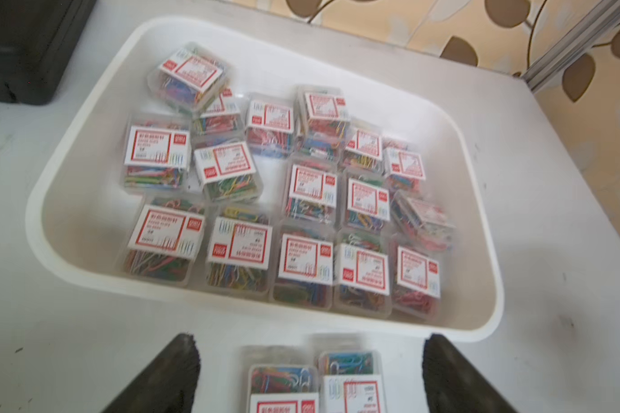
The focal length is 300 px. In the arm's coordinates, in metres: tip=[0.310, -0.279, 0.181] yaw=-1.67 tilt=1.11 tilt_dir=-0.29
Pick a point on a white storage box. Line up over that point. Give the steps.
White storage box: at (80, 214)
Going straight down, the gripper lands at: (232, 381)
Error right in the picture ≈ -0.128 m
Error up in the picture ≈ 0.094 m
Picture right, in the arm's axes = (cos(yaw), sin(yaw)) = (cos(-1.67), sin(-1.67)) = (-0.099, -0.995)
Picture up, in the arm's axes = (-sin(yaw), cos(yaw)) = (0.995, -0.099)
Move = error right × picture right + error up × picture up = -0.128 × (-0.099, -0.995) + 0.094 × (0.995, -0.099) = (0.106, 0.118) m
Goal = tip + move = (0.310, -0.279) + (0.106, 0.118) = (0.416, -0.161) m
Length of the move = √(0.106² + 0.118²) = 0.159 m
Lined up to begin with (within 0.02 m)? 0.159 ≥ 0.02, so no
